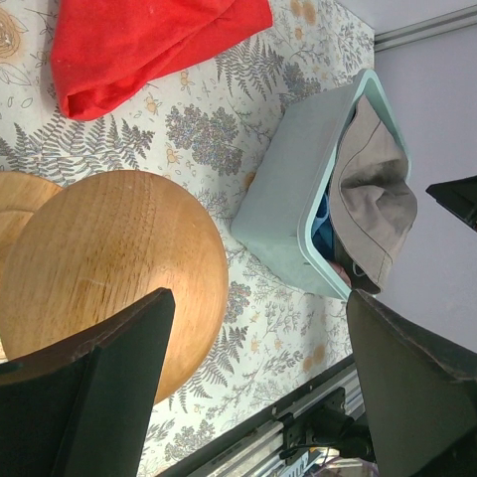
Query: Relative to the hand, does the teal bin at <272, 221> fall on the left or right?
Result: Right
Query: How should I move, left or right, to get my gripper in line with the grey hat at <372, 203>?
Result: Right
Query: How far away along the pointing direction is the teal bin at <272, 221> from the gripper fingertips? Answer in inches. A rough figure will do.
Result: Approx. 10 in
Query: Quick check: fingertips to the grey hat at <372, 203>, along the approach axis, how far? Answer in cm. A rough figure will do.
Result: Approx. 30 cm
